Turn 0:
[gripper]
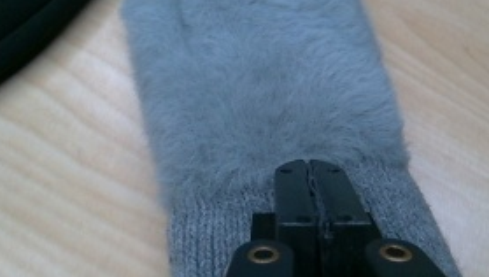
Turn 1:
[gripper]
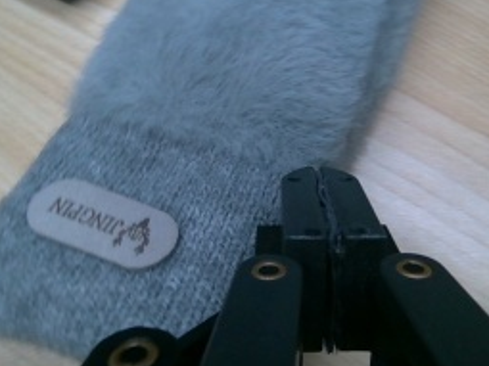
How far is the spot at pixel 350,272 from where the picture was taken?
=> ~7.6 cm.
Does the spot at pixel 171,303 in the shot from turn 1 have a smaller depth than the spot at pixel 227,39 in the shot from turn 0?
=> Yes.
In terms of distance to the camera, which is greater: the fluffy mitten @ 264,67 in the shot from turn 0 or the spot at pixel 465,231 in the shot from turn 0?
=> The fluffy mitten @ 264,67 in the shot from turn 0.
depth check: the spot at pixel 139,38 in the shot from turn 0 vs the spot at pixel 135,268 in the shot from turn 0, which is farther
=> The spot at pixel 139,38 in the shot from turn 0.
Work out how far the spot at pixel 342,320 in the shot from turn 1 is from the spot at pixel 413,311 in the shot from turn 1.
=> ~2.0 cm.
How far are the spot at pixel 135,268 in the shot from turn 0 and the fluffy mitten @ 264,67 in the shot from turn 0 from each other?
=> ~9.1 cm.
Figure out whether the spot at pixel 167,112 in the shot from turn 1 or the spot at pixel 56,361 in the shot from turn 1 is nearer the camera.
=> The spot at pixel 56,361 in the shot from turn 1.
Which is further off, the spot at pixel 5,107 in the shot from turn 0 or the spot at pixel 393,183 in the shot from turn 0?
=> The spot at pixel 5,107 in the shot from turn 0.
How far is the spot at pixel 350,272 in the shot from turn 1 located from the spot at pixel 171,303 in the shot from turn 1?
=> ~4.5 cm.
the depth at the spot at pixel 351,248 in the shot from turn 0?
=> ~7.5 cm.
